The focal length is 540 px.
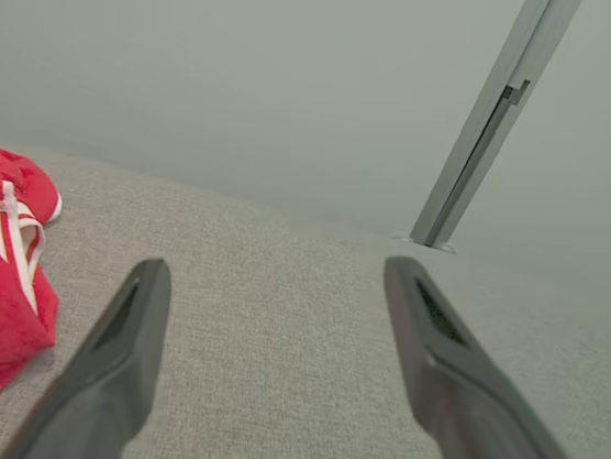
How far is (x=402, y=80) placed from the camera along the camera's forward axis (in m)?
0.715

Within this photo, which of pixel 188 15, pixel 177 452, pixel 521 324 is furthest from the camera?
pixel 188 15

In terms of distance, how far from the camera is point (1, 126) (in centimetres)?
69.2

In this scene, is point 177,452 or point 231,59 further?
point 231,59

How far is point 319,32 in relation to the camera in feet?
2.217

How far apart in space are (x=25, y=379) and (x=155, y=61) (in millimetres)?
531

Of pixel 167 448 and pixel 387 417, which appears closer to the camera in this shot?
pixel 167 448

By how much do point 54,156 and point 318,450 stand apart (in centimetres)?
31.0

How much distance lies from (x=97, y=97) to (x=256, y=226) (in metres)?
0.395

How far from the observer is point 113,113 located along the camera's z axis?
701mm

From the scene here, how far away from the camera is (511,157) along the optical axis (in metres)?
0.791

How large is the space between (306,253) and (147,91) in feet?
1.328

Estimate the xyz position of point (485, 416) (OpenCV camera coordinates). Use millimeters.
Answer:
(24, 25, 70)

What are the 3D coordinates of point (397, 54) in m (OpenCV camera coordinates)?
(0.118, -0.226, 0.698)

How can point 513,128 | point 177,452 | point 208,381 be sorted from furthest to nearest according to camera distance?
point 513,128
point 208,381
point 177,452

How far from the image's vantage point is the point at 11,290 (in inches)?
8.43

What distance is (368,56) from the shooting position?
27.39 inches

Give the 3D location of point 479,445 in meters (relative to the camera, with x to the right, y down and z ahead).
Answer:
(0.022, 0.028, 0.068)

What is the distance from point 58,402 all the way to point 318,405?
211mm

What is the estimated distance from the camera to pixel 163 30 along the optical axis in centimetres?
65.8

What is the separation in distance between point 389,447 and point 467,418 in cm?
20.5

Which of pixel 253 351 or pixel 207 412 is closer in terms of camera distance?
pixel 207 412

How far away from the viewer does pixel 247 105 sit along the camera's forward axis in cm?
71.1
